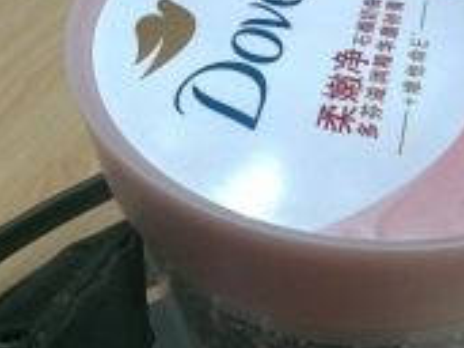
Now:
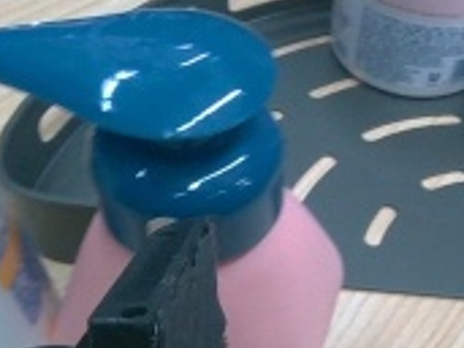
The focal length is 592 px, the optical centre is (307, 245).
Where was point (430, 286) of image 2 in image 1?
out of view
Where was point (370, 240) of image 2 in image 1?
out of view
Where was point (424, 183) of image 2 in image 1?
out of view
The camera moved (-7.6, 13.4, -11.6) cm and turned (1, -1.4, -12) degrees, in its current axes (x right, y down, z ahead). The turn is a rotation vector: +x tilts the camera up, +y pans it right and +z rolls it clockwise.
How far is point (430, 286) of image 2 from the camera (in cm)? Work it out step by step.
Same point in image 1: out of view, so can't triangulate
Estimated depth ≈ 24.9 cm
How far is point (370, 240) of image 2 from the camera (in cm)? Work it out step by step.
Same point in image 1: out of view, so can't triangulate
Estimated depth ≈ 26.1 cm
